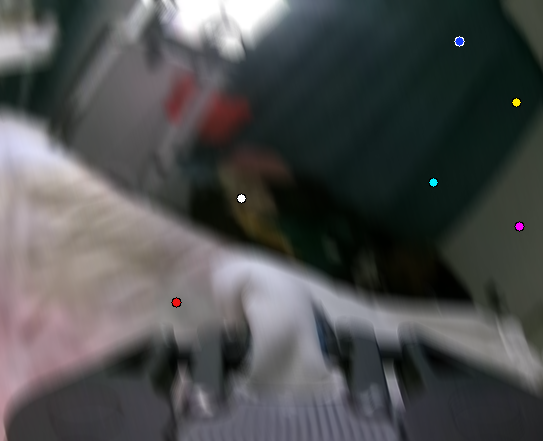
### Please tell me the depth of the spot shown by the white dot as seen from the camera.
117 cm

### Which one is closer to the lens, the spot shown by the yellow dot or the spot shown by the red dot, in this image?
the spot shown by the red dot

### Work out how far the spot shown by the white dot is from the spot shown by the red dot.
79 cm

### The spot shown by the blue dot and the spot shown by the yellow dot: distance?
62 cm

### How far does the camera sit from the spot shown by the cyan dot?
157 cm

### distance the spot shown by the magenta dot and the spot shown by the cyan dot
64 cm

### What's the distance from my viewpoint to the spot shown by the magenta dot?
128 cm

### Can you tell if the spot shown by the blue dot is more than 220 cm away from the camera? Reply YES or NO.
NO

